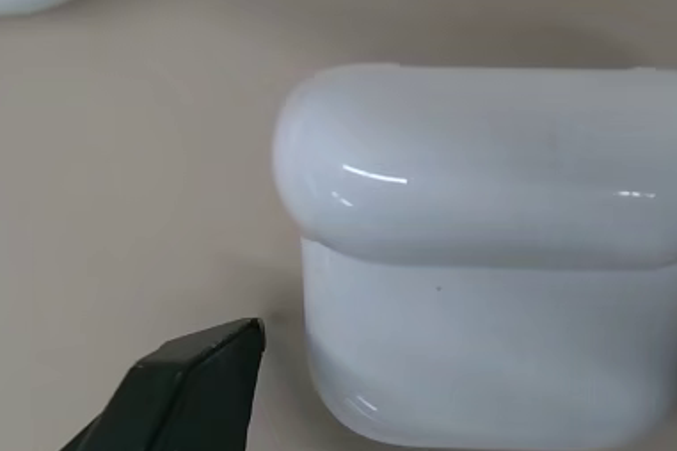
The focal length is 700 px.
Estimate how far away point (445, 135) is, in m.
0.069
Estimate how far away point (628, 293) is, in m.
0.083
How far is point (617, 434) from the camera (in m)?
0.089
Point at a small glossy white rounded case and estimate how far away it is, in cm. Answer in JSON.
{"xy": [509, 224], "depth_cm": 7.1}
